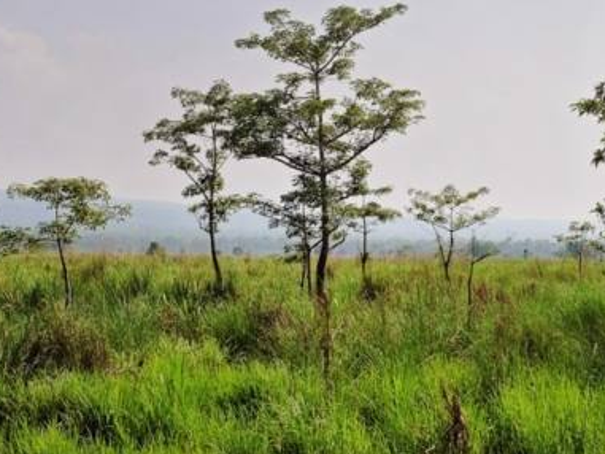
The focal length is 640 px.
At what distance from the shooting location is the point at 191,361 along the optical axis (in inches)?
262

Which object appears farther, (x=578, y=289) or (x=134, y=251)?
(x=134, y=251)

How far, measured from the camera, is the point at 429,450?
4.23m

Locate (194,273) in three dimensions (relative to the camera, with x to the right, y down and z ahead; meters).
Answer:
(-2.22, 0.96, 13.07)

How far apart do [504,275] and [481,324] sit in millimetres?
5609

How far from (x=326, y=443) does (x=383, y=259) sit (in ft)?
45.0

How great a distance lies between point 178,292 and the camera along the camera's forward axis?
10.9 m

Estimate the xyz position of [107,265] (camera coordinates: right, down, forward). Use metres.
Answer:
(-4.26, 0.84, 13.82)

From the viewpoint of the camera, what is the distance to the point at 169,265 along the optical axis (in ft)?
47.1

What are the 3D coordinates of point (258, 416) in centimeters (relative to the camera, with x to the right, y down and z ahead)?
(-35, 147, 498)

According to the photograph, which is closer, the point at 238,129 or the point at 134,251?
the point at 238,129

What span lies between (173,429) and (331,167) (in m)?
6.19

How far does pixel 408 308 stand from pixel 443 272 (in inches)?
191

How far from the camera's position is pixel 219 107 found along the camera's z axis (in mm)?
12723

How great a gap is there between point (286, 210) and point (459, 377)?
5.30 m

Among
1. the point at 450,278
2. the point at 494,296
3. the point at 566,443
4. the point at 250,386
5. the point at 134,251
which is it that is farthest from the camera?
the point at 134,251

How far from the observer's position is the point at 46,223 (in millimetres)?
11034

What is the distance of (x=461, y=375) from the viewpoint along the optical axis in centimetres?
597

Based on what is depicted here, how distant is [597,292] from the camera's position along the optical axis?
30.7ft

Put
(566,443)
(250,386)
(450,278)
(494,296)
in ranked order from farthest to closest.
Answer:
1. (450,278)
2. (494,296)
3. (250,386)
4. (566,443)

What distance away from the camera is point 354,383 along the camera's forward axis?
5698mm

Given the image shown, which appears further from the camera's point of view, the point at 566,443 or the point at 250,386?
the point at 250,386

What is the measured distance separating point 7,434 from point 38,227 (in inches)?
257
